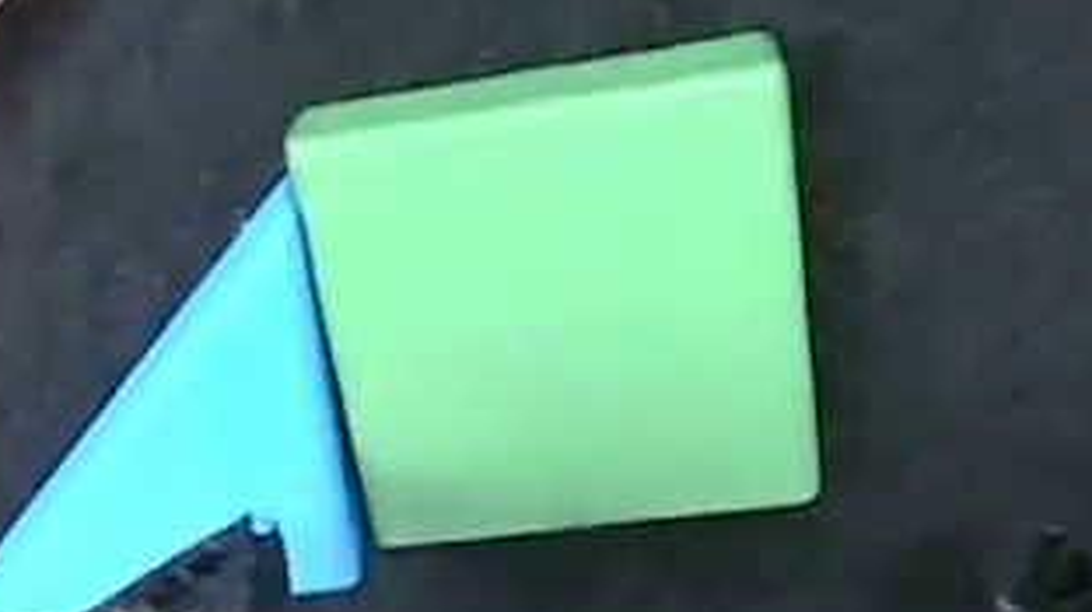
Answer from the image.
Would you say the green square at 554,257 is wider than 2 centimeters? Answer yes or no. Yes.
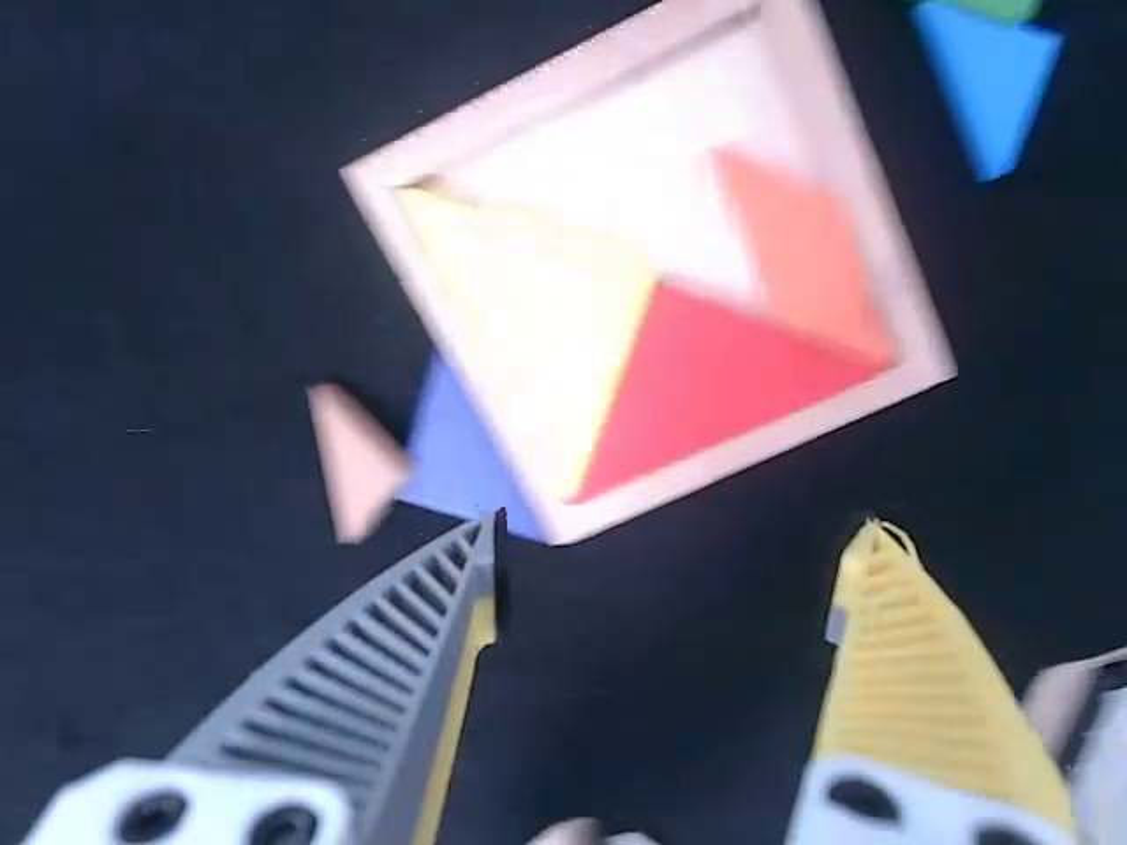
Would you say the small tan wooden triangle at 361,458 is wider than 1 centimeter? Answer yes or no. Yes.
